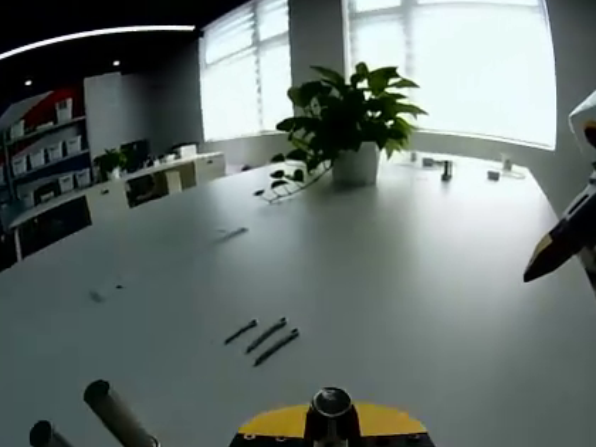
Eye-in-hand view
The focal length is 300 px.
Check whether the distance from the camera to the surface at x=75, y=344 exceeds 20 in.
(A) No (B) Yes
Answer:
(A) No
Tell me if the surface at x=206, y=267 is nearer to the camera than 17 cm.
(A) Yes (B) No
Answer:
(B) No
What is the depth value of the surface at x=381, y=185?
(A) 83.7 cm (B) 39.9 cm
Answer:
(A) 83.7 cm
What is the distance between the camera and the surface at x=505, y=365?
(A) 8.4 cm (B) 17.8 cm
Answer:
(B) 17.8 cm
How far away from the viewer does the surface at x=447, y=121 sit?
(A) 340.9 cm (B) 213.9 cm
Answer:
(B) 213.9 cm
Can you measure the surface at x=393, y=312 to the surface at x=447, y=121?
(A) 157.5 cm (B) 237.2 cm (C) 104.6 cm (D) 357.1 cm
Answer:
(B) 237.2 cm
